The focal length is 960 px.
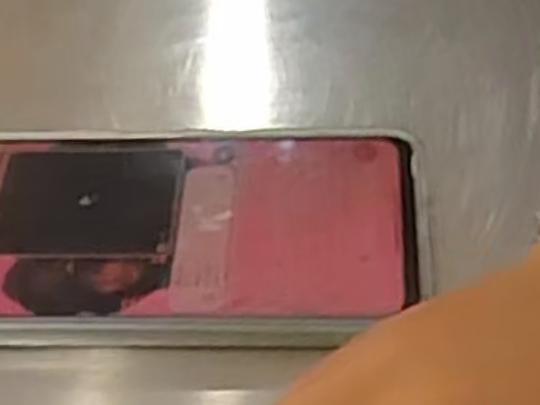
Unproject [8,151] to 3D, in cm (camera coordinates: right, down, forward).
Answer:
(-9.1, -1.8, 33.4)

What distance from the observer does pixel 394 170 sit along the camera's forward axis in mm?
318

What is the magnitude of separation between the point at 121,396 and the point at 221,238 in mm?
58

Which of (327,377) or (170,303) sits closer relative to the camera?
(327,377)

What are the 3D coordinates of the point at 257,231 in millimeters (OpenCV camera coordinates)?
(-4, 9, 308)

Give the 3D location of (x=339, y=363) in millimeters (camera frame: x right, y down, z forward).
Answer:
(15, 35, 211)

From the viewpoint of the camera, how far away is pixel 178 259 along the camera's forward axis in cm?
30.4

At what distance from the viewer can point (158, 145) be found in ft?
1.09

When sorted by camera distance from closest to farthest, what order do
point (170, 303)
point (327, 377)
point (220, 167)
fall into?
point (327, 377) < point (170, 303) < point (220, 167)

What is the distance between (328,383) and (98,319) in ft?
0.35

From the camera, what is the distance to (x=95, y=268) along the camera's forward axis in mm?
304

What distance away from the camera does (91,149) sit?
336 mm

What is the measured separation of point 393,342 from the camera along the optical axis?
0.683ft

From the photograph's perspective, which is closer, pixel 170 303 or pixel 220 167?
pixel 170 303

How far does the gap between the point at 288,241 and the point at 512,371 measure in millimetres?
119

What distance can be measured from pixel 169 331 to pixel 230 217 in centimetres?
4.4

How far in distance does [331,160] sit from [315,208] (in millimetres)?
21

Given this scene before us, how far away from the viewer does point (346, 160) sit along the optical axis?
324mm

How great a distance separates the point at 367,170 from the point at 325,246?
0.03m

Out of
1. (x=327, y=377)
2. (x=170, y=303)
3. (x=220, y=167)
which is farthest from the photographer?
(x=220, y=167)

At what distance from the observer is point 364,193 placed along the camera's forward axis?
315mm

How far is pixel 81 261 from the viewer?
0.30 metres
